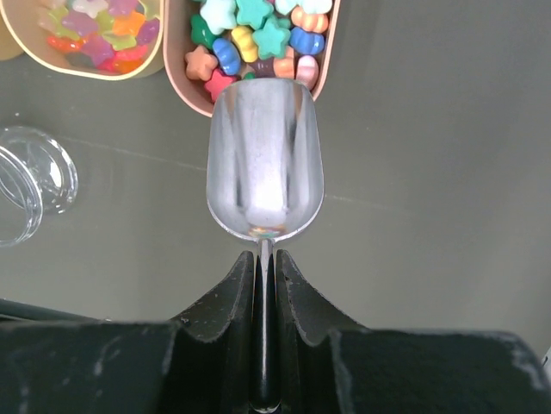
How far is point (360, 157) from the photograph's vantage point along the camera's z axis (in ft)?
0.87

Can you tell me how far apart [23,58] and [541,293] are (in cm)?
47.6

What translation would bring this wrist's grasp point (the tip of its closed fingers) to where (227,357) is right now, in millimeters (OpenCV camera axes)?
(-4, 5, -92)

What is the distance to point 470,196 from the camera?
0.894 ft

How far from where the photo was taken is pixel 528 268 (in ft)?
0.96

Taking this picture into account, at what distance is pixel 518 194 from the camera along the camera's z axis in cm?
27.0

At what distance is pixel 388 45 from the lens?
236 millimetres

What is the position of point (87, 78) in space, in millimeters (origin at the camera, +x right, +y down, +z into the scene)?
(-145, -101, 257)

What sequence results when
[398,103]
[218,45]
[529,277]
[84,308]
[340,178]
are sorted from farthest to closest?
1. [84,308]
2. [529,277]
3. [340,178]
4. [398,103]
5. [218,45]

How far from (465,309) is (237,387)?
0.31 meters

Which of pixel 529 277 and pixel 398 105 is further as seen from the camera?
pixel 529 277

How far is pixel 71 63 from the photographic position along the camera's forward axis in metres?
0.23

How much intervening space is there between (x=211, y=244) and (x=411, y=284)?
0.608 ft

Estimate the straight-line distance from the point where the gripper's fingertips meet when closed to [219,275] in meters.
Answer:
0.18

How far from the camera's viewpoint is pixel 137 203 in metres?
0.29

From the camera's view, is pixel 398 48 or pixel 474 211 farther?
pixel 474 211

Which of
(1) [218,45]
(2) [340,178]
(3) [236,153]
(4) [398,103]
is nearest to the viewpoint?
(3) [236,153]

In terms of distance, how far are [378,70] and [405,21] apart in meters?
0.04

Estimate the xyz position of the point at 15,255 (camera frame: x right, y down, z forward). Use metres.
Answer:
(-0.251, 0.044, 0.322)

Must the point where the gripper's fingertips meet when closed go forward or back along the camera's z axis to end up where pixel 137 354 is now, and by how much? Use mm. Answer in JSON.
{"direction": "back", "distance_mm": 117}

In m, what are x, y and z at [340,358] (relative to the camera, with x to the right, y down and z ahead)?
(0.007, 0.015, 0.035)

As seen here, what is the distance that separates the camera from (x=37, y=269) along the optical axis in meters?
0.33

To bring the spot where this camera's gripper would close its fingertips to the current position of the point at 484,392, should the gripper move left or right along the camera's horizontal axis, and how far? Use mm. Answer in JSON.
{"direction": "right", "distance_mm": 23}

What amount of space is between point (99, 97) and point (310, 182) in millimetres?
203

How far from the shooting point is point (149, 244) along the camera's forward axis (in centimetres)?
30.7

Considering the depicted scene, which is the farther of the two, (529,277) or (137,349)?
(529,277)

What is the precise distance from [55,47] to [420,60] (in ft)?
0.84
